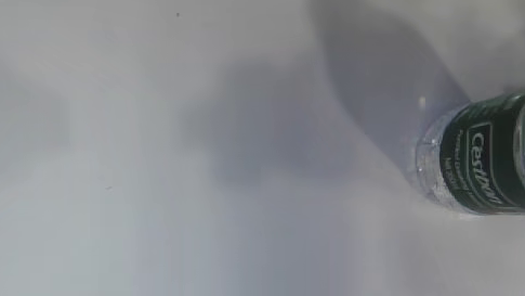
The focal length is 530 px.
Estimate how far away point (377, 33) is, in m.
0.300
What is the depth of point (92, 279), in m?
0.268
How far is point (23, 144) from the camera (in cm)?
26.3
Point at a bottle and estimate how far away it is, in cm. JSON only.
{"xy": [497, 155], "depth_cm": 23.6}
